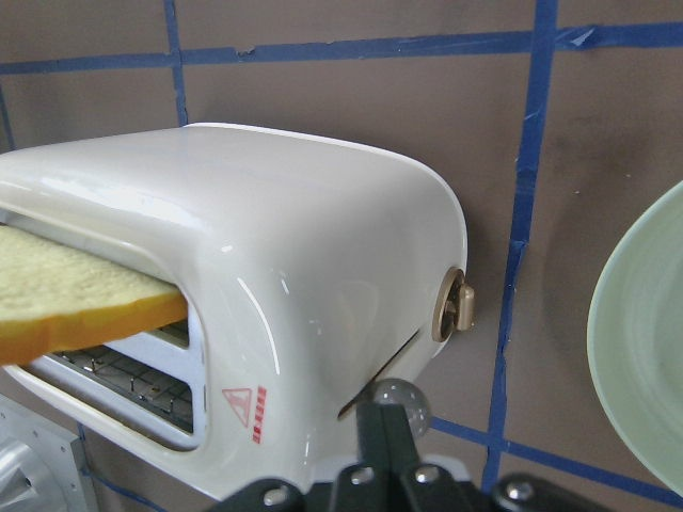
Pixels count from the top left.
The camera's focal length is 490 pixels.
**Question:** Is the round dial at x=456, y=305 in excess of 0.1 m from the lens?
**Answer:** yes

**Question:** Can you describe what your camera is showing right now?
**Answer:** I see a glossy white toaster with a slice of bread sticking out of its slot, on a brown surface marked with strips of tape, with a pale round dish to the right and part of my black gripper at the bottom.

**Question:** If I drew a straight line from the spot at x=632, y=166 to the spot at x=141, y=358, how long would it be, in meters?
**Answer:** about 0.238 m

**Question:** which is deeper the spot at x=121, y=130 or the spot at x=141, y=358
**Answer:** the spot at x=121, y=130

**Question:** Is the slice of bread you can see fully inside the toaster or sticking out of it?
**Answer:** The slice is sticking out of the toaster's slot.

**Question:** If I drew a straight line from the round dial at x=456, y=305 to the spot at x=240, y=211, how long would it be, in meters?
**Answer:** about 0.127 m

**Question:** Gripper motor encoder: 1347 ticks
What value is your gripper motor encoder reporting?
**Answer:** 1347 ticks

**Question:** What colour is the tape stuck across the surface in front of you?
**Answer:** The tape is blue.

